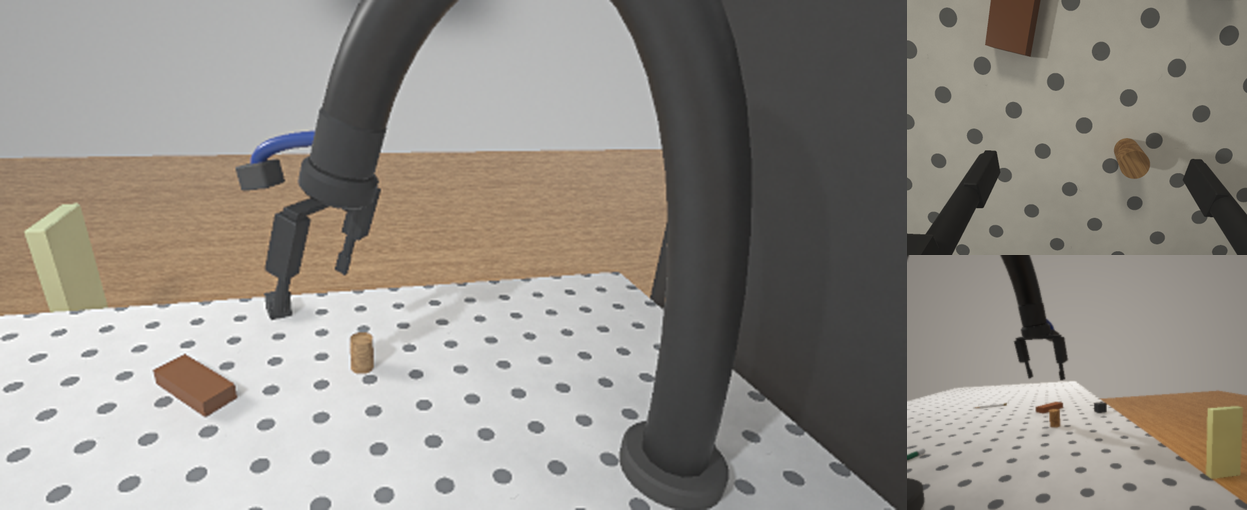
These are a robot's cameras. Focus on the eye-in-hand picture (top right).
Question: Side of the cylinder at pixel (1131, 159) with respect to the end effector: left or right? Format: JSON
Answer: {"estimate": "right"}

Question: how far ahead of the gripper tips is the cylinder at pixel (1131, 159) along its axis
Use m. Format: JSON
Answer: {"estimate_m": 0.063}

